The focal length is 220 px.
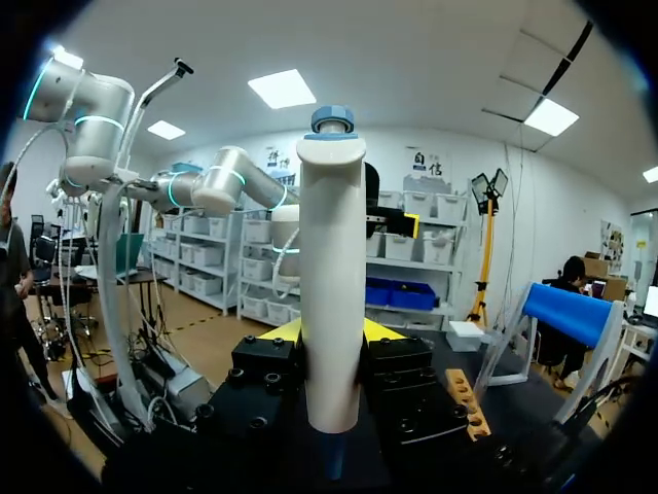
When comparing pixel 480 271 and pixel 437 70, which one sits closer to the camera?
pixel 437 70

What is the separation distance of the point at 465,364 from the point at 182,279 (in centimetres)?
353.2

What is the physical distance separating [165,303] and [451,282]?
359.8cm

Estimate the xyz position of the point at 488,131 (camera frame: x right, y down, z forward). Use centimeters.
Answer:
(195.3, -136.9, 195.2)

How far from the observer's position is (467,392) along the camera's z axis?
24.2 centimetres

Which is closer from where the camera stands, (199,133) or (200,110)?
(200,110)

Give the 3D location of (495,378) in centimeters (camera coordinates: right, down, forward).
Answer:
(40.2, 34.4, 34.2)

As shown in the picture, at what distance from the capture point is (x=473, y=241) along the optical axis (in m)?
2.13

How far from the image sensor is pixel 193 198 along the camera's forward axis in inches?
20.31

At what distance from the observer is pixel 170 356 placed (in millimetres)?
817

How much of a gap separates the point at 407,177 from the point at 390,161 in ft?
0.98

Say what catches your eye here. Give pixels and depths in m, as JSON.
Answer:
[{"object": "pipette", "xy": [331, 300], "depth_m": 0.078}]

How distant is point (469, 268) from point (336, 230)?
102.13 inches

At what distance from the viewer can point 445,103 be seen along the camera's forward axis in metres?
1.75

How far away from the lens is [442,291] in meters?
2.24

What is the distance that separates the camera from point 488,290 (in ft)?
6.70

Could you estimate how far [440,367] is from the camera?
1.523 feet

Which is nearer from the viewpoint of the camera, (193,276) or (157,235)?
(193,276)
